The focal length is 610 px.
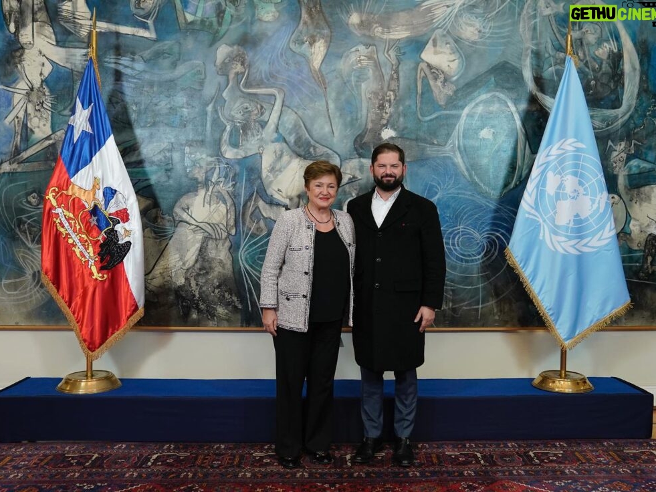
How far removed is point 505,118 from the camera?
4360 mm

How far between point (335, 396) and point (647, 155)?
284 cm

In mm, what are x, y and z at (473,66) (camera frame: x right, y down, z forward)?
(1040, -1281, 4321)

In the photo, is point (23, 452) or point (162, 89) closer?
point (23, 452)

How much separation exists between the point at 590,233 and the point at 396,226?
4.86 ft

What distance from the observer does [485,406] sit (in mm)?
3866

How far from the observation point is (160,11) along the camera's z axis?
14.0 ft

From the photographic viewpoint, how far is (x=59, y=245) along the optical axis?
12.9ft

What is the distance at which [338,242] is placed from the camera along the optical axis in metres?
3.40

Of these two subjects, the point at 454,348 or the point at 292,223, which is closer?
the point at 292,223

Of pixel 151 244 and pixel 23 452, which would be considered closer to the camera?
pixel 23 452

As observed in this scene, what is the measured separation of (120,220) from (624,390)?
11.6 ft

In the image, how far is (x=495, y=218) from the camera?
14.4 feet

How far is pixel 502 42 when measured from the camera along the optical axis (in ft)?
14.2

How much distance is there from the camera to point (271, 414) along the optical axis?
382cm

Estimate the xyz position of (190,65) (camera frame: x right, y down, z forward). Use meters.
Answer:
(-0.97, -1.27, 4.29)

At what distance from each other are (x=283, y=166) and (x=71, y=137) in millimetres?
1429

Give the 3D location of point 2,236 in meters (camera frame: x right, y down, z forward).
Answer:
(-2.34, -0.07, 4.36)

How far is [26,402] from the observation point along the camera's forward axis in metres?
3.80

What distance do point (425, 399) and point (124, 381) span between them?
2.09 meters

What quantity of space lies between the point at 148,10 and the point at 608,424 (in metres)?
4.19
